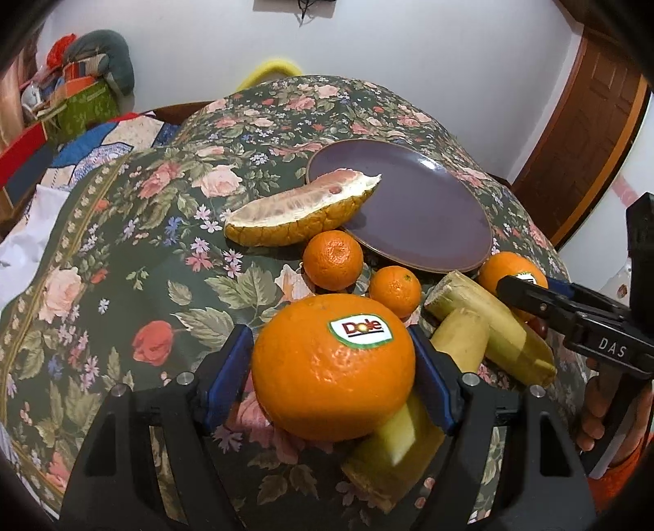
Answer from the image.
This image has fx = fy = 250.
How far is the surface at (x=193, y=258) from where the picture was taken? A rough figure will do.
about 14 centimeters
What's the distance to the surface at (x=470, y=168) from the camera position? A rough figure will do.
about 40 centimeters
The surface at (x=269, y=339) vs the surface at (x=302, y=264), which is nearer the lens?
the surface at (x=269, y=339)
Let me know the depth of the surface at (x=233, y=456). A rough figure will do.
about 8 centimeters
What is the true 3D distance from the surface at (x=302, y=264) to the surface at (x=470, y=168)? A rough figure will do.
about 41 centimeters
